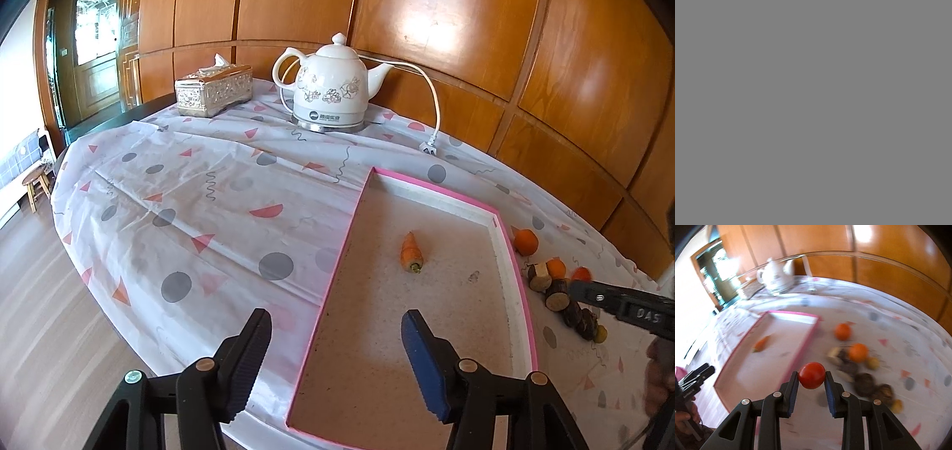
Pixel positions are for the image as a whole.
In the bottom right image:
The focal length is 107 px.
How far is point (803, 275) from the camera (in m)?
0.471
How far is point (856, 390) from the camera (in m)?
0.159
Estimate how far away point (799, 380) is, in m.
0.112
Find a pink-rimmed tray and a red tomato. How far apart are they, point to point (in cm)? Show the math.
Pink-rimmed tray: at (808, 335), depth ≈ 22.6 cm
Red tomato: at (811, 375), depth ≈ 10.6 cm
Difference in the image plane ≈ 5.2 cm
Depth difference = 22.6 - 10.6 = 12.0 cm
Distance = √(difference in the image plane² + depth difference²) = √(5.2² + 12.0²) = 13.1 cm
